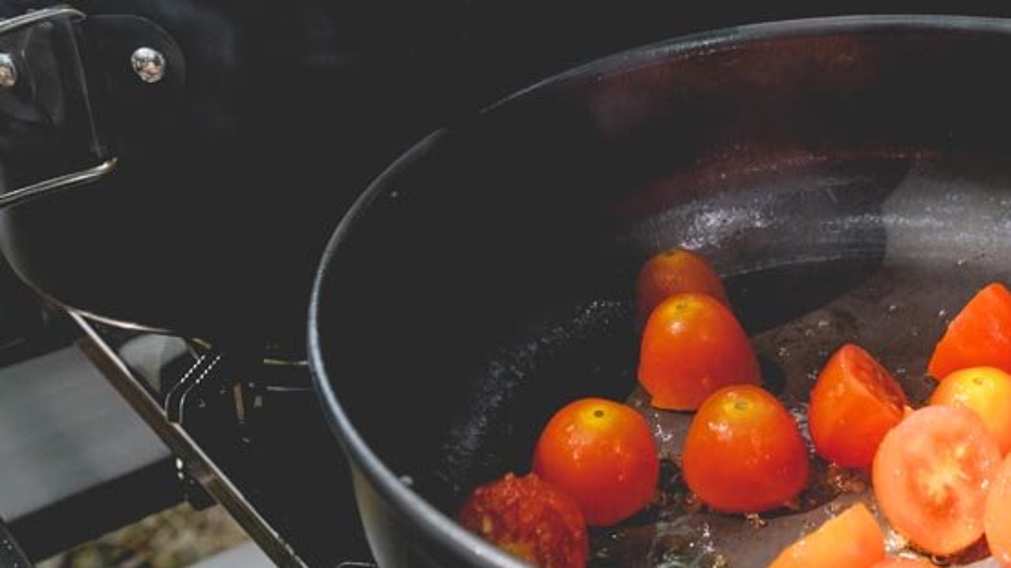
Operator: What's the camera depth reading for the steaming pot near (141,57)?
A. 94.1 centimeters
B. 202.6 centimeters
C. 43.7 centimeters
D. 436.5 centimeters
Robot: C
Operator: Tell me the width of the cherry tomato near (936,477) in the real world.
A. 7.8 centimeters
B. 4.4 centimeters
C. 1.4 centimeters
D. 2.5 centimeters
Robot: D
